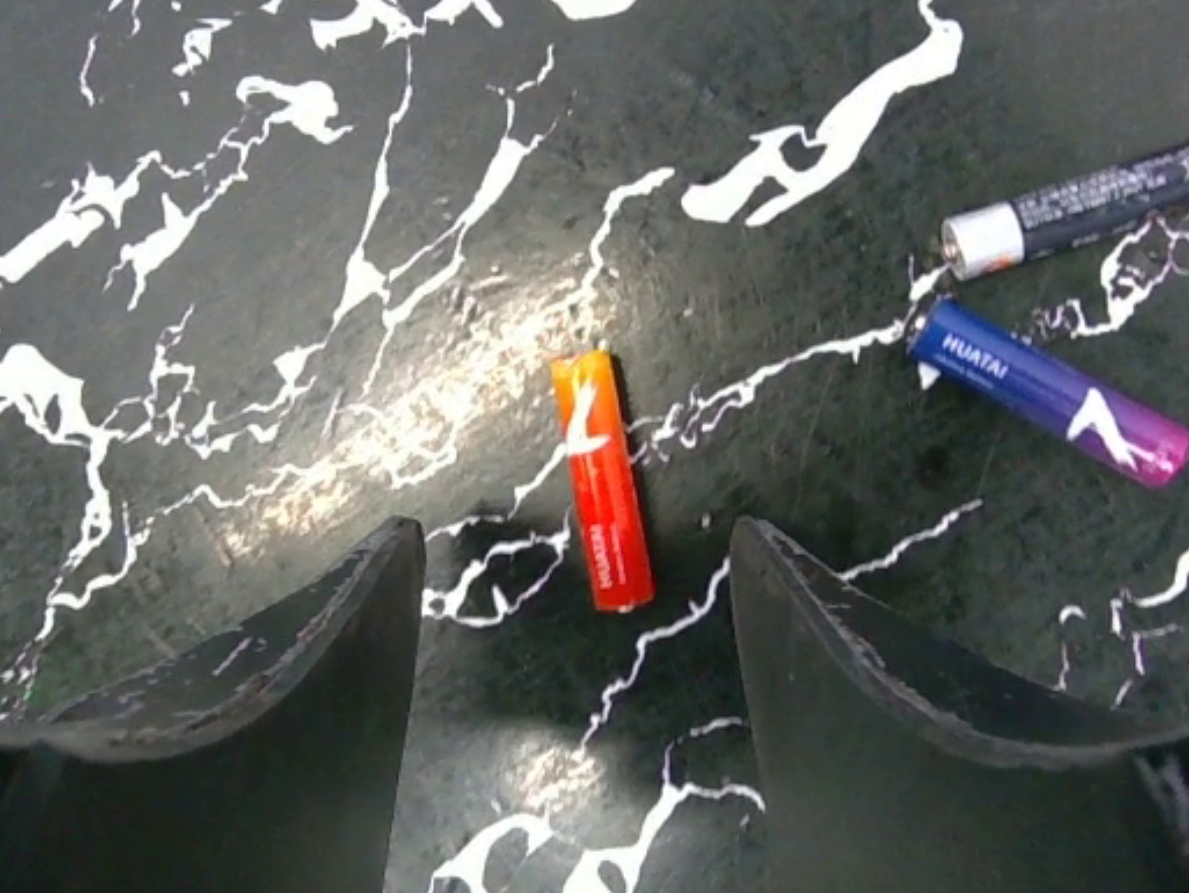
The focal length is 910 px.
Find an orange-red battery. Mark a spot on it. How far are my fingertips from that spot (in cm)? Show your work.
Where the fingertips would meet: at (580, 543), depth ≈ 14.9 cm
Orange-red battery: at (610, 520), depth ≈ 15.0 cm
Ahead = object depth - fingertip depth = 15.0 - 14.9 = 0.1 cm
Right of the fingertips ≈ 0.5 cm
Down from the fingertips ≈ -0.4 cm
Straight-line distance = √(ahead² + right² + down²) = √(0.1² + 0.5² + (-0.4)²) = 0.6 cm
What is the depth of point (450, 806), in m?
0.17
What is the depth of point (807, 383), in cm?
15.3
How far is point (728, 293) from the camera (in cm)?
15.5
